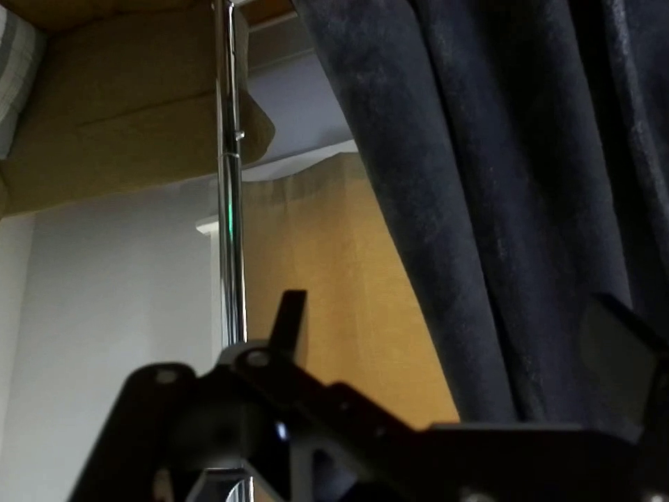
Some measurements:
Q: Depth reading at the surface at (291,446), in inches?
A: 3.8 in
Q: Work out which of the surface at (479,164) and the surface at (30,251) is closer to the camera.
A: The surface at (479,164)
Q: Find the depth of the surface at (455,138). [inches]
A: 12.9 in
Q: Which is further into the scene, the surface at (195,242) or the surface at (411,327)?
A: The surface at (195,242)
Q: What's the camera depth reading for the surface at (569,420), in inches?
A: 10.9 in
